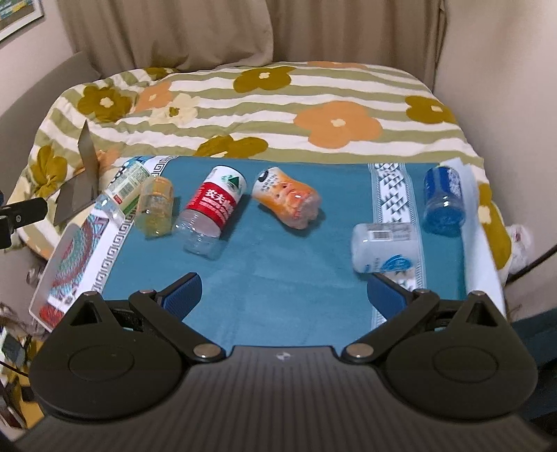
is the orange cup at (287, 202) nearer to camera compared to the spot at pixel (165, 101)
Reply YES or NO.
YES.

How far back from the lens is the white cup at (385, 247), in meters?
0.271 meters.

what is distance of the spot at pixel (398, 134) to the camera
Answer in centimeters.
74.4 centimeters.

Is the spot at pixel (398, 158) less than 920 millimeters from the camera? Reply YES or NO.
YES.

